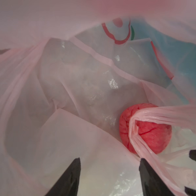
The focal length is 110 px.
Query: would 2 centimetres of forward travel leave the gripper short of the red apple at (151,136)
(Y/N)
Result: Y
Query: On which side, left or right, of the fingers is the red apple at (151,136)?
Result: right
